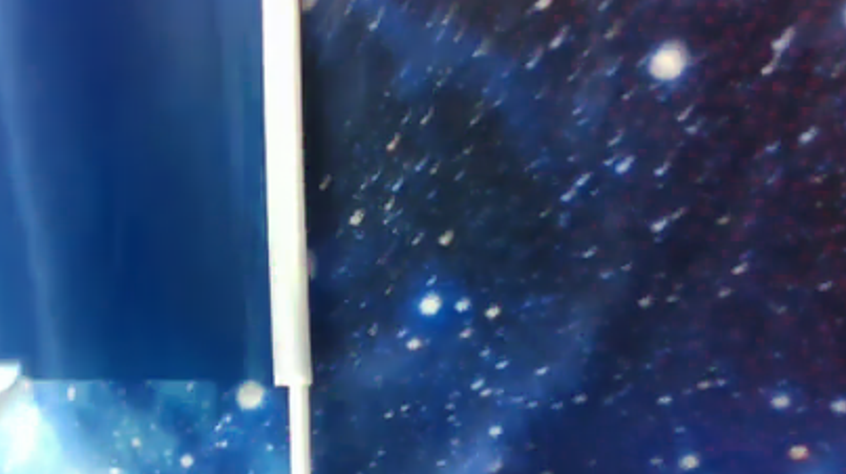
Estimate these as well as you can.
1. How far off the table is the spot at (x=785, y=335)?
0.0 cm.
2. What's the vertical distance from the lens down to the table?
26.3 cm.
